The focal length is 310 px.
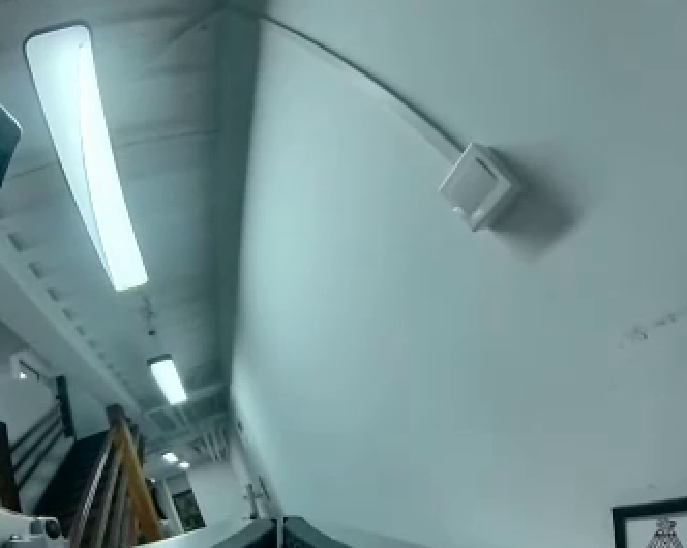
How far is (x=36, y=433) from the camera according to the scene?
2440 millimetres

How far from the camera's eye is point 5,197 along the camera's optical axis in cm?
95.5

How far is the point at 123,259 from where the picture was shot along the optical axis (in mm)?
1222

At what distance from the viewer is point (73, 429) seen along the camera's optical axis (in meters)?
3.20

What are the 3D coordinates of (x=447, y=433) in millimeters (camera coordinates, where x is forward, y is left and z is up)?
(593, -230, -316)

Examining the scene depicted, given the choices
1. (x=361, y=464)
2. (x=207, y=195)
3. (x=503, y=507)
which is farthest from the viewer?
(x=207, y=195)

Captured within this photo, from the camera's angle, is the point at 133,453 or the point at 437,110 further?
the point at 133,453

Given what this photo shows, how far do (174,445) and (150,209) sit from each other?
335.1 cm

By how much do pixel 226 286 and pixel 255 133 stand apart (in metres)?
1.22

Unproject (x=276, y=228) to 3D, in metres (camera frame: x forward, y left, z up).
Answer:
(1.130, 0.234, 0.168)

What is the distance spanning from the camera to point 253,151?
1148 mm

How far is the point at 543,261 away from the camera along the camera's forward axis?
0.41 meters

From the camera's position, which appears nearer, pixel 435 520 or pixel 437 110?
pixel 437 110

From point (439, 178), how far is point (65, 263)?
1891 mm

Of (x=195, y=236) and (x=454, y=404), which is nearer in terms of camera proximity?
(x=454, y=404)

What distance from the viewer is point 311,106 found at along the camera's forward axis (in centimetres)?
78.5

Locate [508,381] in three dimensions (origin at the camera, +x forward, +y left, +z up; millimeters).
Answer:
(473, -272, -158)

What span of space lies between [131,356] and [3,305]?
1.50 meters

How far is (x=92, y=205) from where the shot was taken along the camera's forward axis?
966 mm

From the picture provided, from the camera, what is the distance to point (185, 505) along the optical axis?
3037 mm

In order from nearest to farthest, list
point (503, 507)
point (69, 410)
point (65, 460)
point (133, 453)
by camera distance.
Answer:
1. point (503, 507)
2. point (133, 453)
3. point (65, 460)
4. point (69, 410)

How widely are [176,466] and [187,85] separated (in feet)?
13.97

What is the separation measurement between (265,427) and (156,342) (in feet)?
4.23
